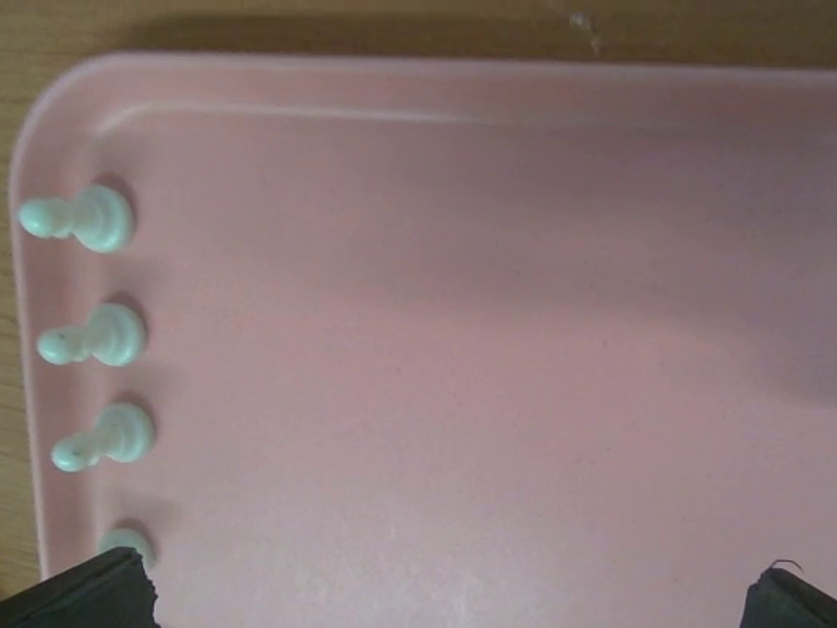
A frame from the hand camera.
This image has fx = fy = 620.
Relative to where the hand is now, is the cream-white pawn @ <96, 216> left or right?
left
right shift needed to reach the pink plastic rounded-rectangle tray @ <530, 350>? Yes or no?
yes
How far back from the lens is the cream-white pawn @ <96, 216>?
144 mm
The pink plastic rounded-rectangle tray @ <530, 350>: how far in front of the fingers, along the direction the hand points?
55 mm
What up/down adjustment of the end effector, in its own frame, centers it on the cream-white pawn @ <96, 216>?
up 43 mm
